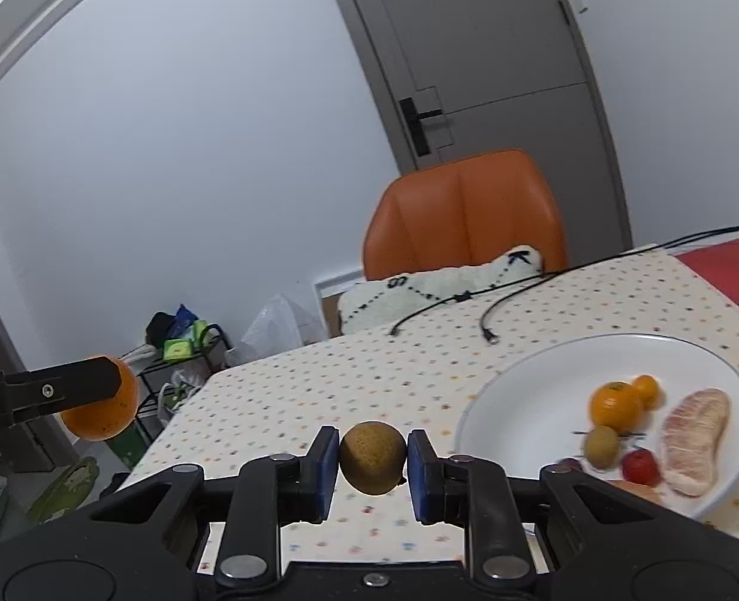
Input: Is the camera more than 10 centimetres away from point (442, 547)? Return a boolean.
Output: true
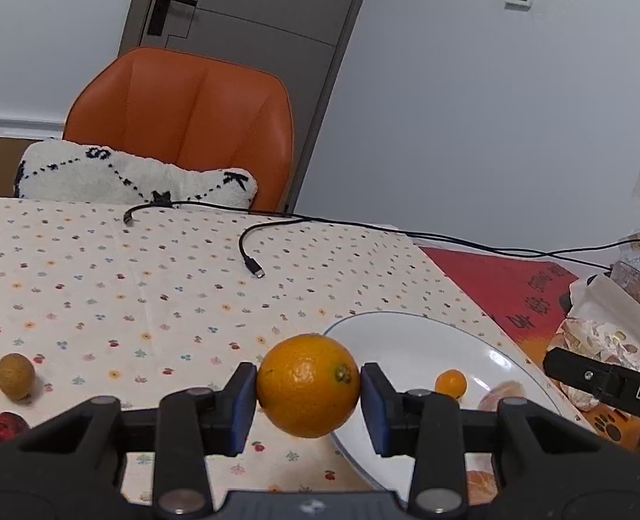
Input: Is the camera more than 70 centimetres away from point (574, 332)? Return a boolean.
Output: false
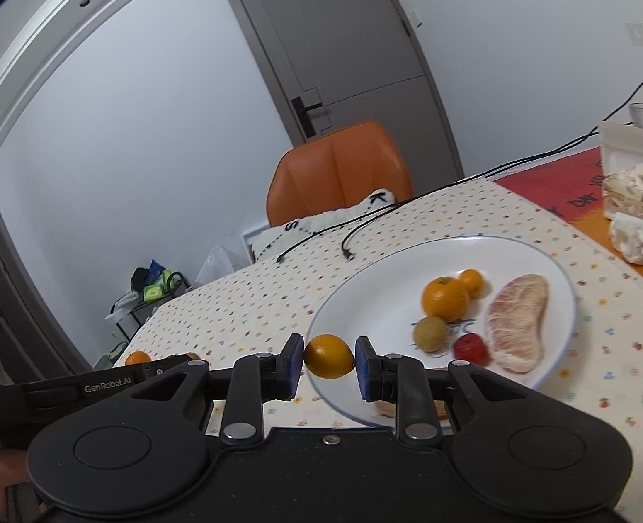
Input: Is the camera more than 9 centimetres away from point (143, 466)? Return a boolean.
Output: false
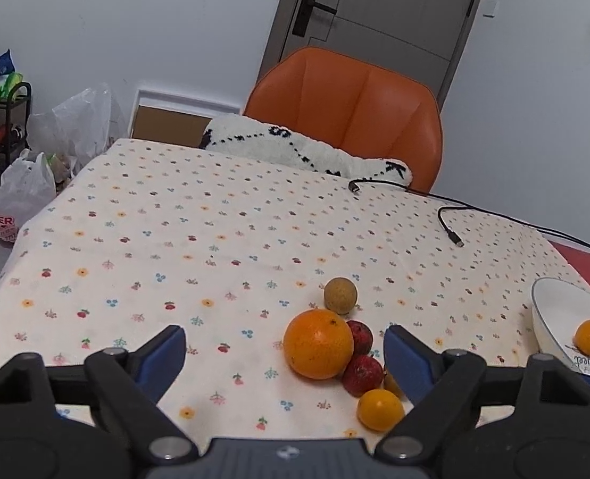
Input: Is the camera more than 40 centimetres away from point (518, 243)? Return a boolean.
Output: true
